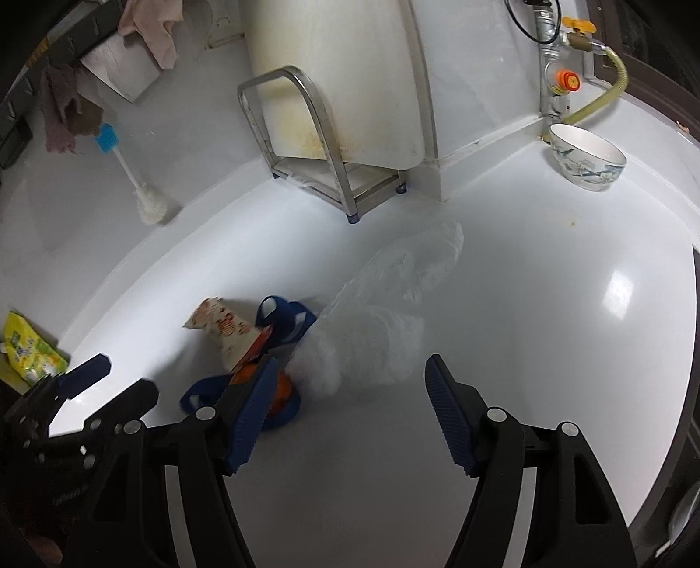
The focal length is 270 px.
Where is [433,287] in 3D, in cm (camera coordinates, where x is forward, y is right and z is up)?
(20.2, 6.3, 0.7)

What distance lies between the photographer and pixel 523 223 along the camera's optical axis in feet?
0.718

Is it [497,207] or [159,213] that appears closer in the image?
[497,207]

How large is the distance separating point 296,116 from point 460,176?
18.6 cm

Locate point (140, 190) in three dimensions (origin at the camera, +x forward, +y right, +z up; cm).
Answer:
(27.5, -30.3, 15.4)

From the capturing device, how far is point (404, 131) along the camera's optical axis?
15.0 centimetres

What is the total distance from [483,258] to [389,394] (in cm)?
13.7

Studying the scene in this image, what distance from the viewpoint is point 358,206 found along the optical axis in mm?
264

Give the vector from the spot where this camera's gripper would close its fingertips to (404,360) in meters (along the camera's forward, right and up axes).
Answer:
(0.045, 0.034, -0.005)

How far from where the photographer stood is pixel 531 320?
6.45 inches

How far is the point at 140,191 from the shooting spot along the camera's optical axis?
0.276 m

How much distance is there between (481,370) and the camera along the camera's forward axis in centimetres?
15.5

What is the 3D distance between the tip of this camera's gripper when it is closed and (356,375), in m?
0.049

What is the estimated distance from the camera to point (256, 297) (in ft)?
0.793

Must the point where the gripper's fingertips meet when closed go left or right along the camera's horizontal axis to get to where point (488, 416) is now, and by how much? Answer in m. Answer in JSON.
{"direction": "right", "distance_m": 0.042}

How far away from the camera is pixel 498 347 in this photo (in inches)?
6.32

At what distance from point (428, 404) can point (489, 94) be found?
0.338 m

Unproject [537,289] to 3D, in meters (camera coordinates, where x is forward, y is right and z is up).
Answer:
(0.177, 0.146, 0.006)

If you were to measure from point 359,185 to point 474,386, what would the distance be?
224 millimetres

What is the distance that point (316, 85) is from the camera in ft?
0.558

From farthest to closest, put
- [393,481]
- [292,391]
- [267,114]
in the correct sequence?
[267,114]
[292,391]
[393,481]

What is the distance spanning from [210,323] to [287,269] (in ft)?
0.322

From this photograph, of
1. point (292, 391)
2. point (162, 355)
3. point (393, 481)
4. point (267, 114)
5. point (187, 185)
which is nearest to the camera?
point (393, 481)

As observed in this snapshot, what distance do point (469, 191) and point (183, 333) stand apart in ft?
1.128

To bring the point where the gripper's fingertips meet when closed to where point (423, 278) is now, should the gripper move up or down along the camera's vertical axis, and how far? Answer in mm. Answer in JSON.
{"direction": "up", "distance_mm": 52}

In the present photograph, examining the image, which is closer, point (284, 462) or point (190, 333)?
point (284, 462)
